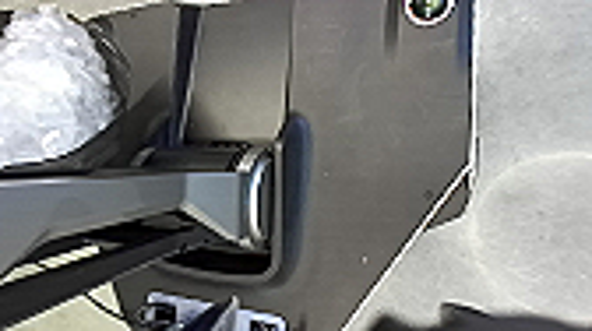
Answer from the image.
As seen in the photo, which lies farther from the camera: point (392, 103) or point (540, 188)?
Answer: point (540, 188)
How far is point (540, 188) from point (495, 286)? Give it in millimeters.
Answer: approx. 209 mm
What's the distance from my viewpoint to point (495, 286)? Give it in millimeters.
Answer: approx. 620 mm
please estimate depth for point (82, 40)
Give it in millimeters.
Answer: approx. 417 mm
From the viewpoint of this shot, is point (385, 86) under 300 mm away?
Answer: no
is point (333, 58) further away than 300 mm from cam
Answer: yes
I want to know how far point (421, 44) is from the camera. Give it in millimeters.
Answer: approx. 377 mm
